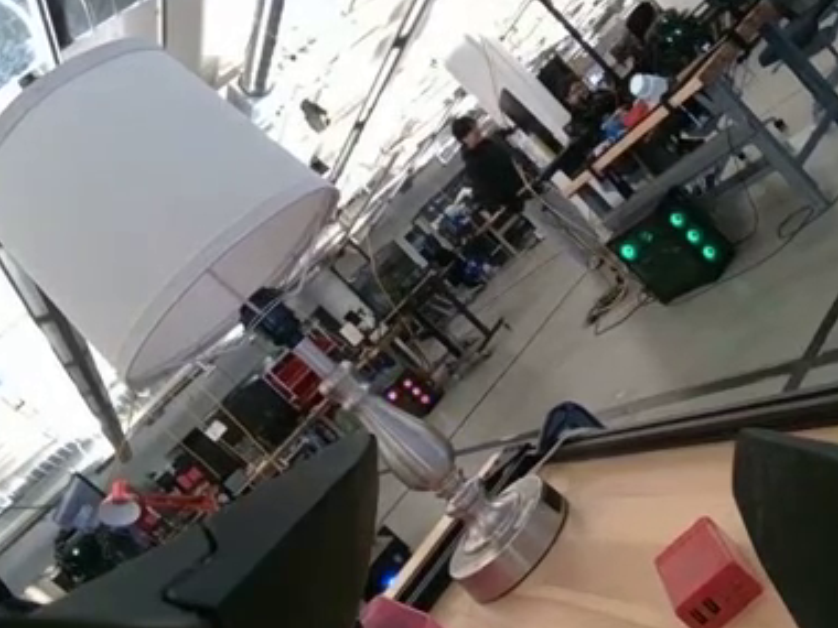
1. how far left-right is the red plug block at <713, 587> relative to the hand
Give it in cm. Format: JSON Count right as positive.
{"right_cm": 10.6}
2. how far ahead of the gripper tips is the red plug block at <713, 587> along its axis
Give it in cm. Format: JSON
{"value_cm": 22.5}
